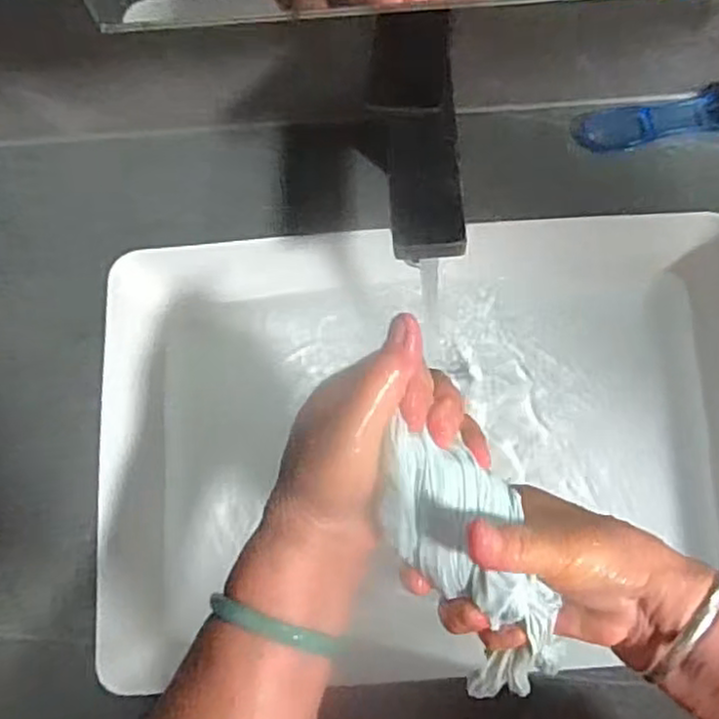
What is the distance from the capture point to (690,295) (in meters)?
0.582

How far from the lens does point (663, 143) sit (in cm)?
57.0

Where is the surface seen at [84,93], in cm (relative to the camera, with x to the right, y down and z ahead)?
(-21.6, -20.9, 59.8)

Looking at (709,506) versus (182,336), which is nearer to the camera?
(709,506)

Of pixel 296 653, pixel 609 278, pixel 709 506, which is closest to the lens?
pixel 296 653

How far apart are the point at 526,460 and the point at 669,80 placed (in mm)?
333

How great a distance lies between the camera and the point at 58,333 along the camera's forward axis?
2.033 feet

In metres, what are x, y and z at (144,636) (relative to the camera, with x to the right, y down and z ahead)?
(-0.155, 0.205, 0.519)

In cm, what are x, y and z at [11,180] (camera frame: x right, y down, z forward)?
(-28.7, -14.5, 62.5)

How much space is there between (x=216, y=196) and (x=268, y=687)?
0.406 m

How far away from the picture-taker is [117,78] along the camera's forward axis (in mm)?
593

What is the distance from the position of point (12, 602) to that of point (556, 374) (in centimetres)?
47.6

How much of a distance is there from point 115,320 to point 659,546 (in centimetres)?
43.7

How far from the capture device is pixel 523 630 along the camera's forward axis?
355mm

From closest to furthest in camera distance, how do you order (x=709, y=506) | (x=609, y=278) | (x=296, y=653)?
(x=296, y=653) < (x=709, y=506) < (x=609, y=278)

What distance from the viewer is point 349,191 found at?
58.9cm

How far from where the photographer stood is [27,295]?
0.620 m

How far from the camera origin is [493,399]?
630mm

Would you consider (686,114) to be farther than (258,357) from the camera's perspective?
No

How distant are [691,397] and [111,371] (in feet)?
1.555

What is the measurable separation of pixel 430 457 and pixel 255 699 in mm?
145

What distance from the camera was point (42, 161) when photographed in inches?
24.72
